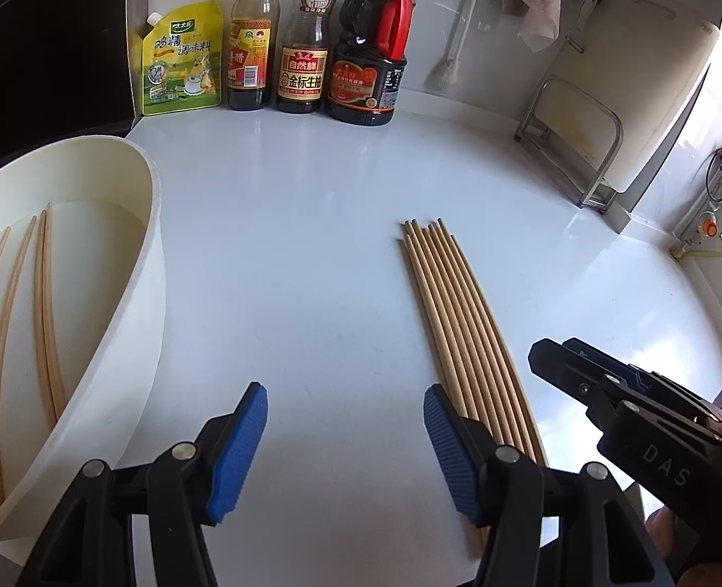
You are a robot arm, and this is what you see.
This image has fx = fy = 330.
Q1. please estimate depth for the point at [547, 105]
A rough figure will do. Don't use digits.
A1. forty-six centimetres

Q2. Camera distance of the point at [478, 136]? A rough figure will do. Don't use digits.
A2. fifty centimetres

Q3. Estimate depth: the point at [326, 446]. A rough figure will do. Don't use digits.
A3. sixteen centimetres

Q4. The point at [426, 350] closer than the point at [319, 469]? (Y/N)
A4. N

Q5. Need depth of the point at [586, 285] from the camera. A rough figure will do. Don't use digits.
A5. thirty centimetres

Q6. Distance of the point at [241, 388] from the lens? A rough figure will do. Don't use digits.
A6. seventeen centimetres

